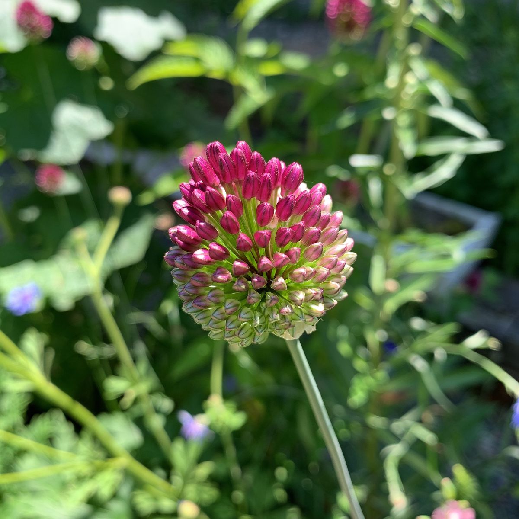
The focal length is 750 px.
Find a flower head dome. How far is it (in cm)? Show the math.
Pixel: (256, 247)
Edge pixels: (209, 144), (295, 337)
Size in the image = √((295 - 209)² + (337 - 144)²) = 211 px
Physical size ≈ 3.7 cm
Distance = focal length · physical size / size in the image = 750 · 3.7 / 211 = 13.2 cm
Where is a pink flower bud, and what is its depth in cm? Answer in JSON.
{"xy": [239, 164], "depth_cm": 12.8}
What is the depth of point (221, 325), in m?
0.131
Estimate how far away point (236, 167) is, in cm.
12.8
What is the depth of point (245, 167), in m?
0.129
